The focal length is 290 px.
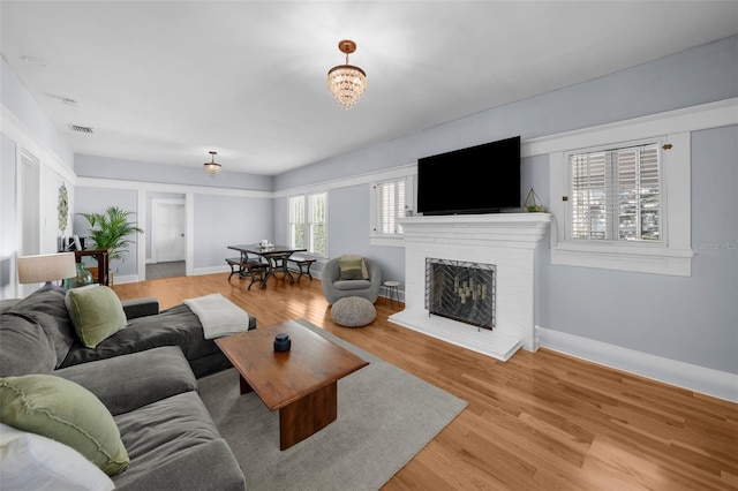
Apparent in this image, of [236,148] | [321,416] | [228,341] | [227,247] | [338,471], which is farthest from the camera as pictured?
[227,247]

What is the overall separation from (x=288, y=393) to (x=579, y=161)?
335 cm

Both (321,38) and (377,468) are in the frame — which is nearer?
(377,468)

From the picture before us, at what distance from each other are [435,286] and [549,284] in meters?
1.35

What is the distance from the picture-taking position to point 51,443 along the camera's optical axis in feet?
2.63

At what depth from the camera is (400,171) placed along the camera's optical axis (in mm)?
4770

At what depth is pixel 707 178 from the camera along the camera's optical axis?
2.33 metres

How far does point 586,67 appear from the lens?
8.80ft

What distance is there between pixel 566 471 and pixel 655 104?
2.99m

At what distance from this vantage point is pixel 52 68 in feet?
9.05

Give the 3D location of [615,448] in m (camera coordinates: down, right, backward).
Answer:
(1.23, 1.48, -1.77)

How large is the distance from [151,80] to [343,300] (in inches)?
125

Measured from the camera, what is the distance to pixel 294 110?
12.3 ft

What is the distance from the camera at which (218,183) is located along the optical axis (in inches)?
301

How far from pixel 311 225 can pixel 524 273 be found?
5119mm

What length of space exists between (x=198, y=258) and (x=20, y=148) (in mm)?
4807

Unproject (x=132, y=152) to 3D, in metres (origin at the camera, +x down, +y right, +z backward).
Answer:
(-1.84, -4.71, -5.84)

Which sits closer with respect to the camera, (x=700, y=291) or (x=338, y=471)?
(x=338, y=471)

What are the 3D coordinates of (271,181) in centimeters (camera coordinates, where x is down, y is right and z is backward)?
(-187, -284, -859)

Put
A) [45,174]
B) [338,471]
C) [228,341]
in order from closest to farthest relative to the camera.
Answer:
[338,471]
[228,341]
[45,174]

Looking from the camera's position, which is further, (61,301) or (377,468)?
(61,301)

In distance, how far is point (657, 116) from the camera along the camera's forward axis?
98.8 inches

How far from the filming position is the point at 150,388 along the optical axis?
157 cm
